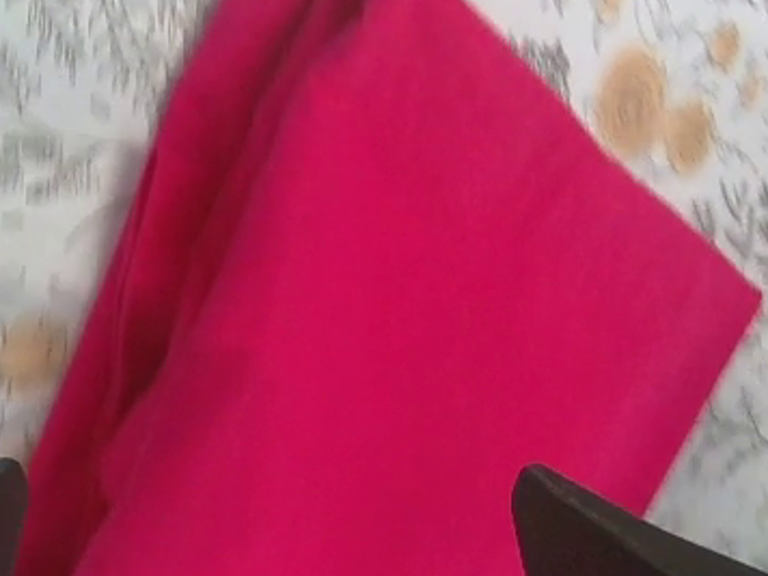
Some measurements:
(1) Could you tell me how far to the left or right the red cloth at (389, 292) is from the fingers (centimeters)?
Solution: 3.3 to the right
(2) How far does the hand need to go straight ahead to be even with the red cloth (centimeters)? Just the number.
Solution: 8.4
